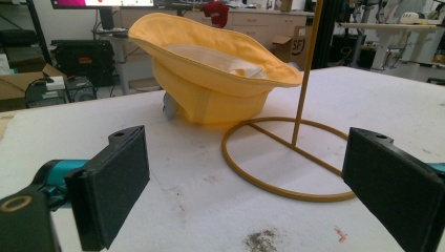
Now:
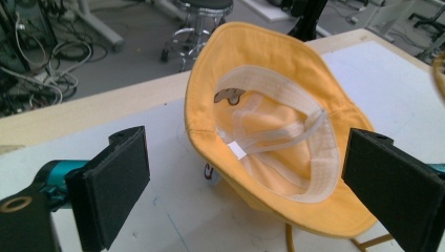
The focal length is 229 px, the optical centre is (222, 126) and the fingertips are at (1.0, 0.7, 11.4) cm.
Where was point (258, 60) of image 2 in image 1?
[206, 43]
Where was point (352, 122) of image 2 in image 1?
[282, 72]
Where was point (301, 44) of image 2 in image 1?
[238, 34]
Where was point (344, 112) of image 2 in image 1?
[277, 68]
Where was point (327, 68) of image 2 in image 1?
[261, 46]
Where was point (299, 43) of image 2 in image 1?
[238, 33]
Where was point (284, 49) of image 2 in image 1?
[226, 37]
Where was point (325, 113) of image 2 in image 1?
[260, 69]
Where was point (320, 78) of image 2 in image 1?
[256, 51]
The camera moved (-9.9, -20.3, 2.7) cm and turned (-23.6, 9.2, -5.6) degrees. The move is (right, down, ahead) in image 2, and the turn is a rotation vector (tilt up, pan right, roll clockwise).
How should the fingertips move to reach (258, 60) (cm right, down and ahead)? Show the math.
Match in image 1: (206, 43)
Lens distortion: small
With the camera's turn undone = (206, 43) rotated by (23.6, -9.2, 5.6) degrees = (174, -100)
Parallax in y = -100 - 60 = -160 px
Pixels from centre = -100 - 126 = -226 px
Depth = (focal length * move down - pixels from centre * move ahead) / parallax = (229 * (-20.3) - (-226) * 2.7) / (-160) = (-4648.7 - (-610.2)) / (-160) = -4038.5 / (-160) = 25.2 cm
Right of the camera = (x - centre x) * depth / focal length = (258 - 222) * 25.2 / 229 = 4.0 cm
Down from the camera = (y - centre y) * depth / focal length = (60 - 126) * 25.2 / 229 = -7.3 cm
Offset = (right, down, depth) - fingertips = (4.0, -7.3, 25.2) - (1.0, 0.7, 11.4) = (3.0, -8.0, 13.8) cm
Would the fingertips close on that exact spot? no
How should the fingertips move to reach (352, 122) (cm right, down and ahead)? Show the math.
Match in image 1: (282, 72)
Lens distortion: small
With the camera's turn undone = (282, 72) rotated by (23.6, -9.2, 5.6) degrees = (263, -35)
Parallax in y = -35 - 122 = -157 px
Pixels from centre = -35 - 126 = -161 px
Depth = (focal length * move down - pixels from centre * move ahead) / parallax = (229 * (-20.3) - (-161) * 2.7) / (-157) = (-4648.7 - (-434.7)) / (-157) = -4214 / (-157) = 26.8 cm
Right of the camera = (x - centre x) * depth / focal length = (352 - 222) * 26.8 / 229 = 15.2 cm
Down from the camera = (y - centre y) * depth / focal length = (122 - 126) * 26.8 / 229 = -0.5 cm
Offset = (right, down, depth) - fingertips = (15.2, -0.5, 26.8) - (1.0, 0.7, 11.4) = (14.2, -1.2, 15.4) cm
Would the fingertips close on that exact spot? no
